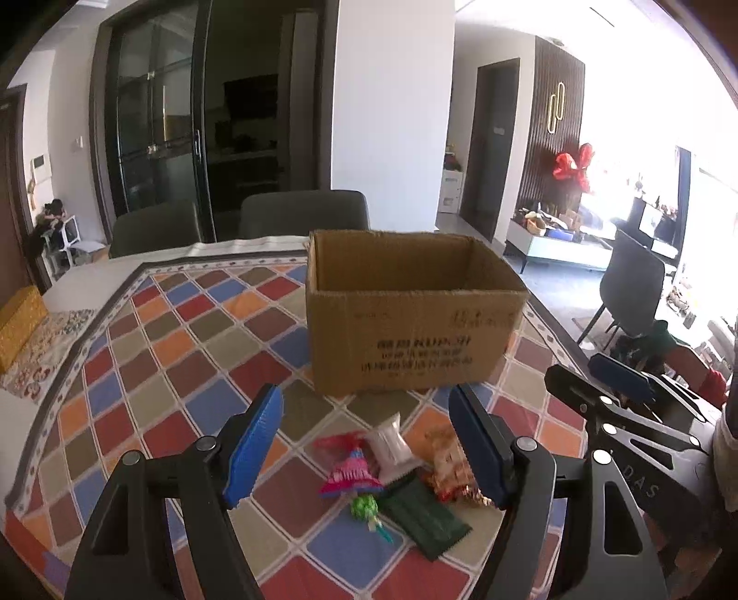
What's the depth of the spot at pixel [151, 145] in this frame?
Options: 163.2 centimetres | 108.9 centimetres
108.9 centimetres

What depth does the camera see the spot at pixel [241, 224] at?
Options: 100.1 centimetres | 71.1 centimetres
71.1 centimetres

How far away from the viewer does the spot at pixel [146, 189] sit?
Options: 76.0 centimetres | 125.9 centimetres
125.9 centimetres

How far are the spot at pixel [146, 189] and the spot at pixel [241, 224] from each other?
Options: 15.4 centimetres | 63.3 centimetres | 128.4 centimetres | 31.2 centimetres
128.4 centimetres

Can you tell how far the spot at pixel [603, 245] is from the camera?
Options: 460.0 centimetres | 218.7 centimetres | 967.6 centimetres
218.7 centimetres

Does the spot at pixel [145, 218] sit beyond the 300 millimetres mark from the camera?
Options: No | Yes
Yes

